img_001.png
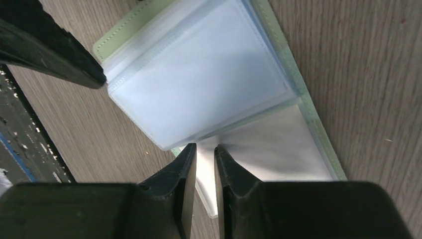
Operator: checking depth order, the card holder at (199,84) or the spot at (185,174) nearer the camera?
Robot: In this photo, of the card holder at (199,84) and the spot at (185,174), the one closer to the camera is the spot at (185,174).
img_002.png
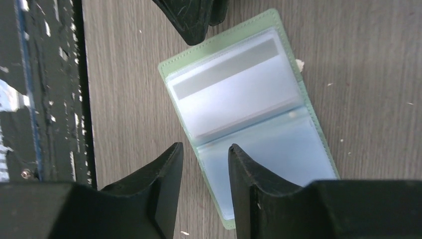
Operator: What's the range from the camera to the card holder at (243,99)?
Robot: From the lens, the card holder at (243,99) is about 168 millimeters away.
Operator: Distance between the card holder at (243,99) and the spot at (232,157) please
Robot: Straight-line distance, the card holder at (243,99) to the spot at (232,157): 62 millimeters.
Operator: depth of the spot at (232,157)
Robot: The spot at (232,157) has a depth from the camera of 120 millimeters.
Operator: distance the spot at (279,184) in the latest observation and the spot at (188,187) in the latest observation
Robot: The real-world distance between the spot at (279,184) in the latest observation and the spot at (188,187) in the latest observation is approximately 138 millimeters.
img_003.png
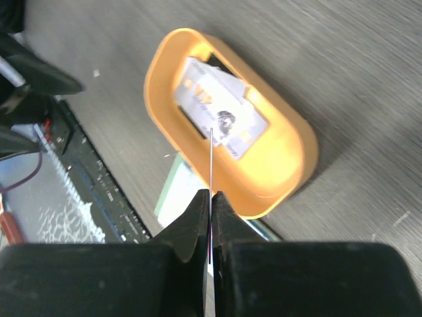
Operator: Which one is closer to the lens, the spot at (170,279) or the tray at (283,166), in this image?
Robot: Of the two, the spot at (170,279) and the tray at (283,166), the one nearest the camera is the spot at (170,279).
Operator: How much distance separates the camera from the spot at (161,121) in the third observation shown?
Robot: The estimated depth of the spot at (161,121) in the third observation shown from the camera is 307 millimeters.
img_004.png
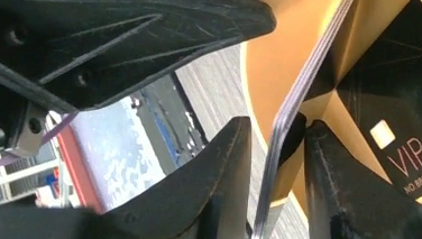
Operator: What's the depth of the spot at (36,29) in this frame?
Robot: The spot at (36,29) lies at roughly 164 millimeters from the camera.
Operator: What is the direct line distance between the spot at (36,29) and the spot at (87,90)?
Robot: Straight-line distance, the spot at (36,29) to the spot at (87,90): 29 millimeters.
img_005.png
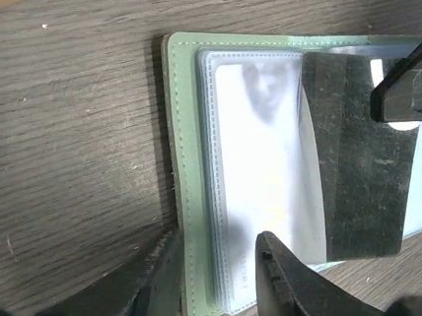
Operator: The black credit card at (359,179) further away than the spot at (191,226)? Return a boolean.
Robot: true
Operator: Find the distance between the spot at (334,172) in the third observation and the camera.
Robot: The camera depth at the spot at (334,172) in the third observation is 236 millimeters.
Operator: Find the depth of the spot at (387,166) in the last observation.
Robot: The spot at (387,166) in the last observation appears at a camera distance of 181 millimeters.
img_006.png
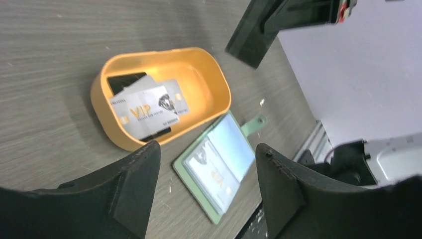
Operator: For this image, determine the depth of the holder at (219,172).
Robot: The distance between the lens and the holder at (219,172) is 309 millimeters.
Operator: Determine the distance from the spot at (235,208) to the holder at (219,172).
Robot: The distance of the spot at (235,208) from the holder at (219,172) is about 68 millimeters.
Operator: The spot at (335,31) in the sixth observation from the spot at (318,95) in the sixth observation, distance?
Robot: Between the spot at (335,31) in the sixth observation and the spot at (318,95) in the sixth observation, the distance is 194 millimeters.
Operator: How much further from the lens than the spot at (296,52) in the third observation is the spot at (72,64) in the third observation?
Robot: The difference in camera distance, the spot at (72,64) in the third observation minus the spot at (296,52) in the third observation, is 237 millimeters.
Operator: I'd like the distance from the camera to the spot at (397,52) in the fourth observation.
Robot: Measured from the camera, the spot at (397,52) in the fourth observation is 152 millimeters away.
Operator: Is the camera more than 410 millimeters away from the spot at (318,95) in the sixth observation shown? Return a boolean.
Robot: true
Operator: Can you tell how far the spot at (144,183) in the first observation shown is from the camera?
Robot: The image puts the spot at (144,183) in the first observation shown at a depth of 82 millimeters.
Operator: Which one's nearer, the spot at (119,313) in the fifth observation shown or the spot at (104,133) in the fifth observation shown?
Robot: Depth-wise, of the spot at (119,313) in the fifth observation shown and the spot at (104,133) in the fifth observation shown, the nearer is the spot at (119,313) in the fifth observation shown.
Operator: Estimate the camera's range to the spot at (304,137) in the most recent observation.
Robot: The depth of the spot at (304,137) in the most recent observation is 594 millimeters.
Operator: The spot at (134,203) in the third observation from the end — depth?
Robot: The distance from the camera to the spot at (134,203) in the third observation from the end is 88 millimeters.
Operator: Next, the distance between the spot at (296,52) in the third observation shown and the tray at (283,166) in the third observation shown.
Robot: From the spot at (296,52) in the third observation shown to the tray at (283,166) in the third observation shown it is 100 millimeters.
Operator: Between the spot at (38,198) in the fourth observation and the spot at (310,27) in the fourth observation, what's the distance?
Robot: The spot at (310,27) in the fourth observation lies at a distance from the spot at (38,198) in the fourth observation of about 4031 millimeters.
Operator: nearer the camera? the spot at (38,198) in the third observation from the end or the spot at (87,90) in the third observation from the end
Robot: Between the spot at (38,198) in the third observation from the end and the spot at (87,90) in the third observation from the end, the one closer to the camera is the spot at (87,90) in the third observation from the end.
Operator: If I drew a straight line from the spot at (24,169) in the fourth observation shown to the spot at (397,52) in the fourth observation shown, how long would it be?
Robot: The actual distance between the spot at (24,169) in the fourth observation shown and the spot at (397,52) in the fourth observation shown is close to 3985 millimeters.
